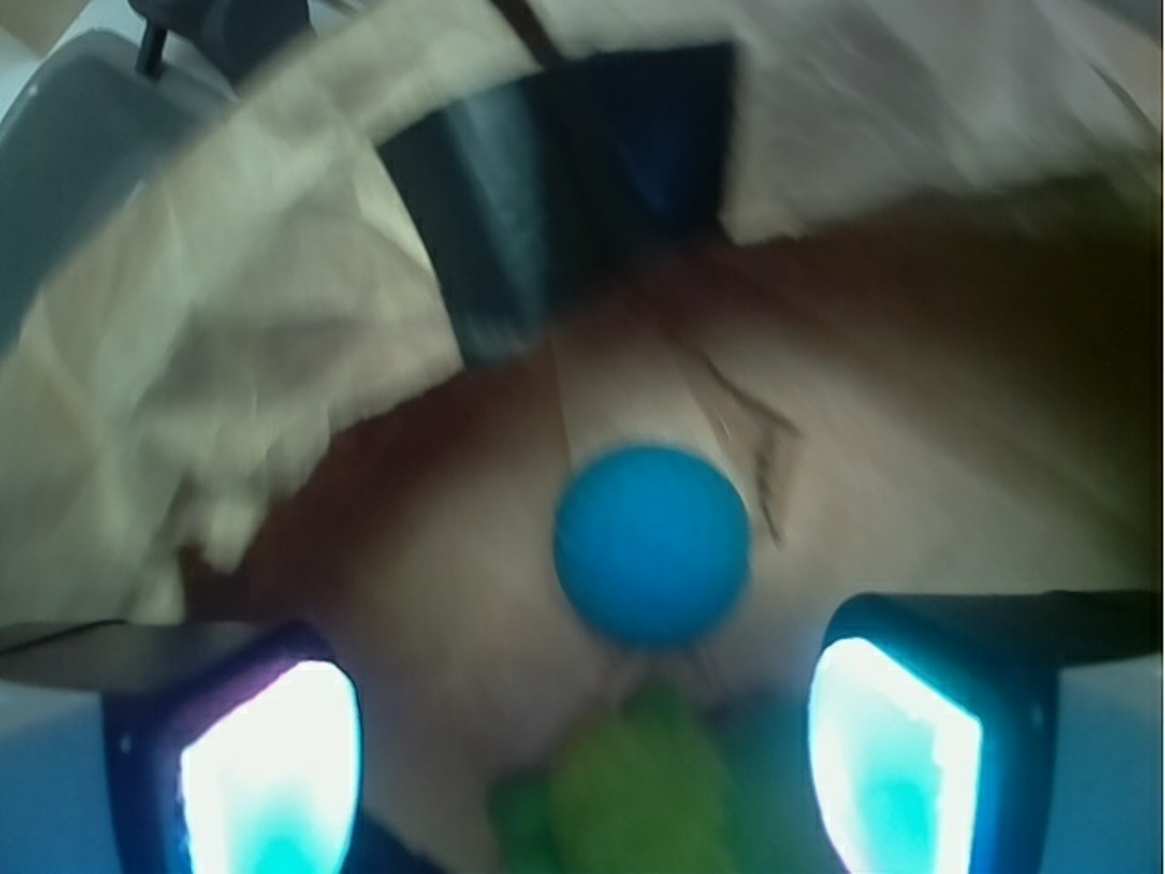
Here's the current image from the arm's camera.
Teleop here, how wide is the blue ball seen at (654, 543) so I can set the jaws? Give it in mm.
Best guess: 38 mm.

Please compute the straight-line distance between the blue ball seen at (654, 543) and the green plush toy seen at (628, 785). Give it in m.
Best guess: 0.047 m.

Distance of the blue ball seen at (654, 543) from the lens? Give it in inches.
The camera is 4.5 in from the blue ball seen at (654, 543).

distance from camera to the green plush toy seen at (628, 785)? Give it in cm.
The camera is 11.3 cm from the green plush toy seen at (628, 785).

